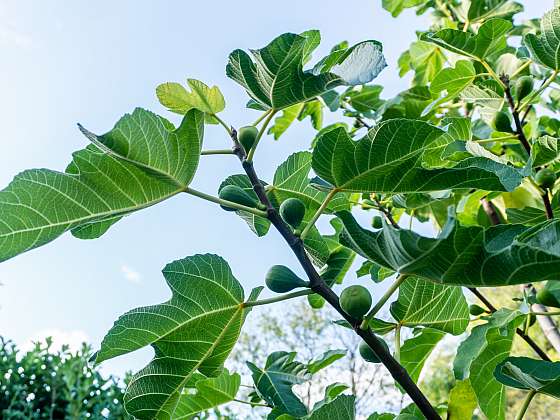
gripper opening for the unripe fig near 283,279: 1 inch
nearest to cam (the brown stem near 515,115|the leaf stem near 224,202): the leaf stem
